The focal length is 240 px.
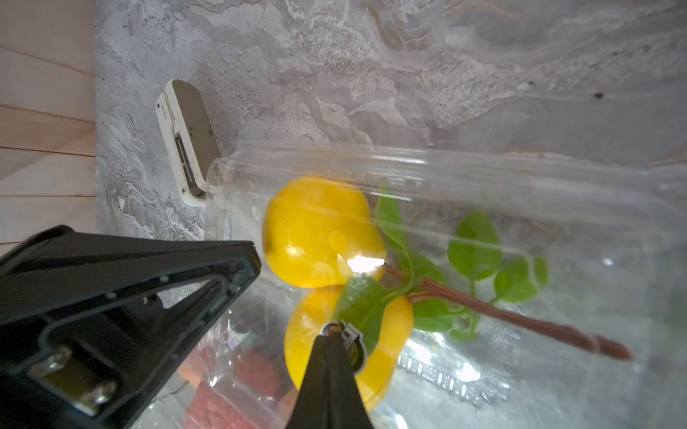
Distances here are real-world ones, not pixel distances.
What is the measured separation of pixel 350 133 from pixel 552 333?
5.60 inches

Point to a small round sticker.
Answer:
(352, 345)

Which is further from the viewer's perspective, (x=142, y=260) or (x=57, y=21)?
(x=57, y=21)

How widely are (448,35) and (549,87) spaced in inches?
2.05

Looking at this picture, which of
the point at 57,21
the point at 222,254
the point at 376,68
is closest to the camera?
the point at 222,254

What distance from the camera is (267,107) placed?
19.3 cm

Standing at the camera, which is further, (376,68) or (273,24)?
(273,24)

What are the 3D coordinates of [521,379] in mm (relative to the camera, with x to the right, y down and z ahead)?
(95, 77, 118)

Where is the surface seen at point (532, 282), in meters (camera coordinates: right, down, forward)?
(0.095, 0.031, 0.112)

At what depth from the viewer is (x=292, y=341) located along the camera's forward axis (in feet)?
0.381

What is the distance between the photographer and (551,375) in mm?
112

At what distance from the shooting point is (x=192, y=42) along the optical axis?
0.781ft

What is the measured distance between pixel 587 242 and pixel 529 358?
0.057 metres

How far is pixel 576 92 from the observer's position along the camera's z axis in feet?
0.334

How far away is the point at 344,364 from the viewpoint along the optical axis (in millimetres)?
76

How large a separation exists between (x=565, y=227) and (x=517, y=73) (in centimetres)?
6.9

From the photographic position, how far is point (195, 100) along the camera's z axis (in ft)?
0.739

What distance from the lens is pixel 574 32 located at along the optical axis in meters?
0.101
